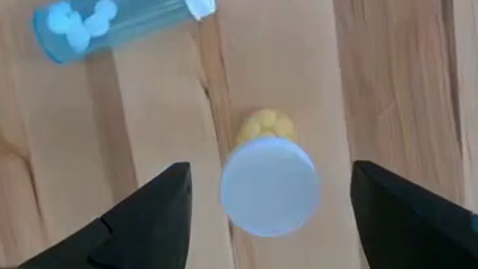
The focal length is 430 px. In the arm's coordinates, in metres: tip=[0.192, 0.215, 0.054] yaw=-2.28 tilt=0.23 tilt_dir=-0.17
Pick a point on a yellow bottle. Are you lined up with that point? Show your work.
Yellow bottle: at (268, 195)
Going straight down, the gripper lands at: (279, 175)
Error right in the picture ≈ -0.003 m
Error up in the picture ≈ -0.005 m
Picture right, in the arm's axes = (cos(yaw), sin(yaw)) = (cos(-2.28), sin(-2.28)) = (-0.651, -0.759)
Picture up, in the arm's axes = (-sin(yaw), cos(yaw)) = (0.759, -0.651)
Move = error right × picture right + error up × picture up = -0.003 × (-0.651, -0.759) + (-0.005) × (0.759, -0.651) = (-0.002, 0.006) m
New position = tip + move = (0.192, 0.215) + (-0.002, 0.006) = (0.190, 0.221) m
Length of the move = √((-0.002)² + 0.006²) = 0.006 m
Lined up (within 0.02 m)? 0.006 < 0.02, so yes
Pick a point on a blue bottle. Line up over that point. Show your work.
Blue bottle: at (123, 1)
Going straight down, the gripper lands at: (279, 175)
Error right in the picture ≈ -0.059 m
Error up in the picture ≈ 0.048 m
Picture right, in the arm's axes = (cos(yaw), sin(yaw)) = (cos(-2.28), sin(-2.28)) = (-0.651, -0.759)
Picture up, in the arm's axes = (-sin(yaw), cos(yaw)) = (0.759, -0.651)
Move = error right × picture right + error up × picture up = -0.059 × (-0.651, -0.759) + 0.048 × (0.759, -0.651) = (0.075, 0.014) m
New position = tip + move = (0.192, 0.215) + (0.075, 0.014) = (0.267, 0.229) m
Length of the move = √(0.075² + 0.014²) = 0.076 m
Lined up before the move (within 0.02 m)? 0.076 ≥ 0.02, so no
